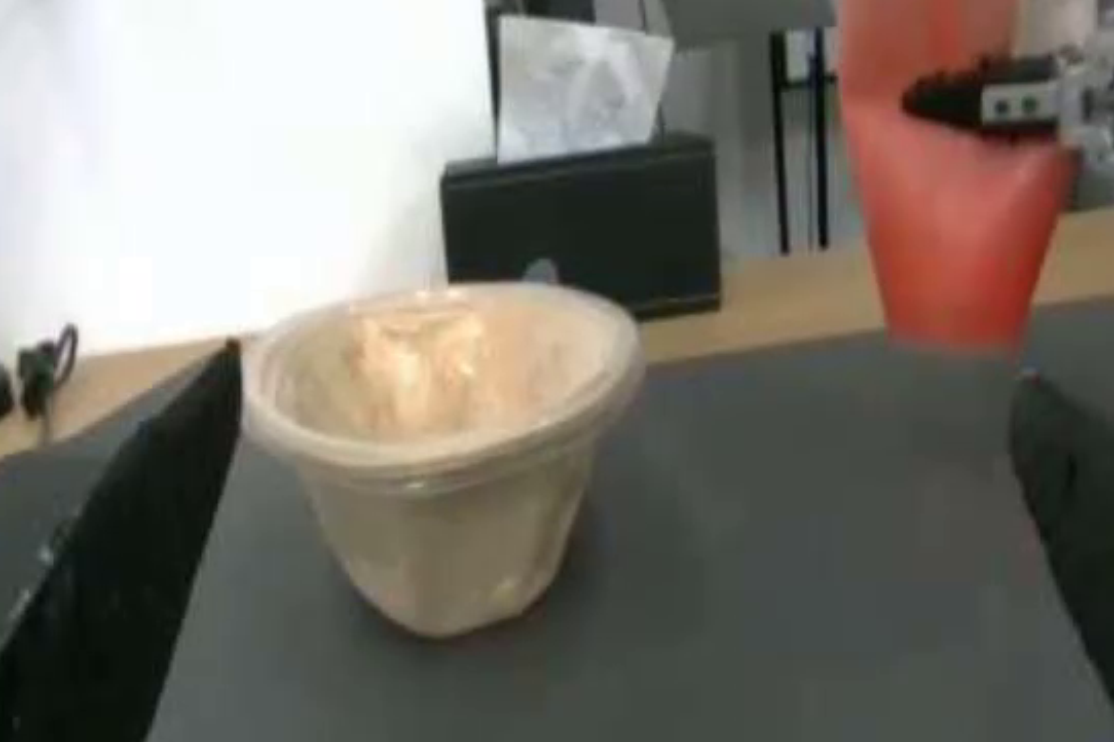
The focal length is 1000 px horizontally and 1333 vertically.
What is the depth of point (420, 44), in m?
0.859
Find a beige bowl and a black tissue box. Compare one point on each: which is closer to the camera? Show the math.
Beige bowl: pixel (420, 494), depth: about 30.0 cm
Black tissue box: pixel (619, 223), depth: about 71.8 cm
Compare the depths: 30.0 < 71.8
Answer: beige bowl
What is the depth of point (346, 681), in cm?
34.9
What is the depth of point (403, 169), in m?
0.877
